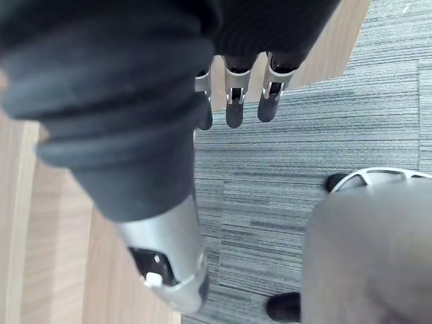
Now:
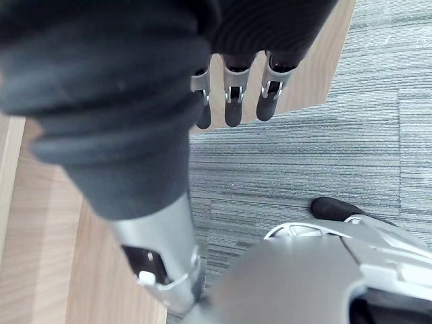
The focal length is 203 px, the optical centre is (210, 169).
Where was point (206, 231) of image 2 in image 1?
[219, 211]
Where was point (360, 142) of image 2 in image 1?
[378, 115]
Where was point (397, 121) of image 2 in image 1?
[417, 92]
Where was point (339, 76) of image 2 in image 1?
[356, 48]
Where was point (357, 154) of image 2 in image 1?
[374, 129]
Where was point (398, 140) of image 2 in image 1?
[418, 113]
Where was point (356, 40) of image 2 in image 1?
[374, 9]
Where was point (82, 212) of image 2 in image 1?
hidden
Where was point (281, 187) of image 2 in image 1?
[296, 166]
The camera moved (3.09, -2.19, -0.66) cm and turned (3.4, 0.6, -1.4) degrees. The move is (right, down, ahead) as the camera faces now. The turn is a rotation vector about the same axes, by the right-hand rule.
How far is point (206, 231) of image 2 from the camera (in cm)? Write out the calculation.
In image 1: (219, 211)
Lens distortion: small
Without the rotation = (219, 211) rotated by (-3.4, -0.6, 1.4) degrees = (216, 224)
Shift in x = 216 − 206 = 10 px
Pixels from centre = 216 − 210 = 6 px
Depth = (focal length × move right − pixels from centre × move ahead) / shift = (203 × 3.09 − 6 × (-0.66)) / 10 = (627.27 − (-3.96)) / 10 = 631.23 / 10 = 63.1 cm
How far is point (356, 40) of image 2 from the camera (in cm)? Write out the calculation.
In image 1: (374, 9)
Lens distortion: too large to triangulate
Estimated depth ≈ 55.2 cm
